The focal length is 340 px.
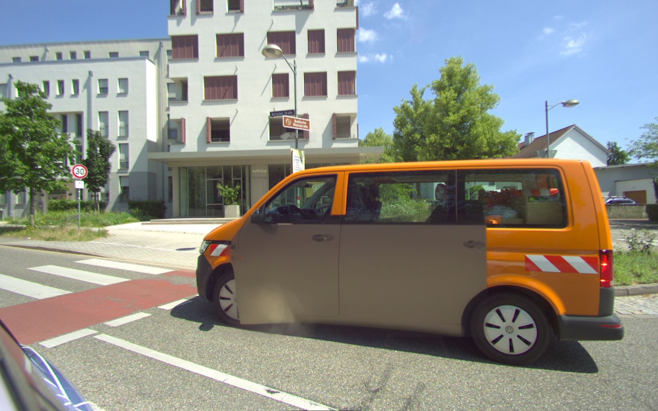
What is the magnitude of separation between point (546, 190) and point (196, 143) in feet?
75.2

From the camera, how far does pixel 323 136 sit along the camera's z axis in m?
23.1

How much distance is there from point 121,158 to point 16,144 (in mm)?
16091

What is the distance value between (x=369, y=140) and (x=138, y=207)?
4388cm

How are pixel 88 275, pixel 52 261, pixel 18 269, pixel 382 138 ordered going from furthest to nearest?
1. pixel 382 138
2. pixel 52 261
3. pixel 18 269
4. pixel 88 275

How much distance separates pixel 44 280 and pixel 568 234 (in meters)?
8.49

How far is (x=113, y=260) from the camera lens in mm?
9110

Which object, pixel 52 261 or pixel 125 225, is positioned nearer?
pixel 52 261

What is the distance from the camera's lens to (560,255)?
117 inches

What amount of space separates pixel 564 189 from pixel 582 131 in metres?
47.1

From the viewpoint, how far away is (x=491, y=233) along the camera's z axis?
10.3ft

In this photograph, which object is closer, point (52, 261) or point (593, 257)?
point (593, 257)

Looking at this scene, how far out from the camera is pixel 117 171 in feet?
100

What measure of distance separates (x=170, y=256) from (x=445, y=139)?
2200cm

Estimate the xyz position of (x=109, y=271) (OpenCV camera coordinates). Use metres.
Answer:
(-4.73, 1.45, 7.54)

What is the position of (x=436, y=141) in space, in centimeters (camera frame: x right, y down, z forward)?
(869, -476, 2647)

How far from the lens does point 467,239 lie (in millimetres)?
3215

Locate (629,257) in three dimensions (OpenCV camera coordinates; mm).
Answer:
(2557, 430, 2862)

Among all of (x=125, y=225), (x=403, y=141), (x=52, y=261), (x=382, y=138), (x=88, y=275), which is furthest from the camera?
(x=382, y=138)

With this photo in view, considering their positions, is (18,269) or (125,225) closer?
(18,269)

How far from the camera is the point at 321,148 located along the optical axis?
23.1m

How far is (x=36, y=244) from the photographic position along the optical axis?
41.2ft

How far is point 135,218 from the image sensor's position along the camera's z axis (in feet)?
75.7
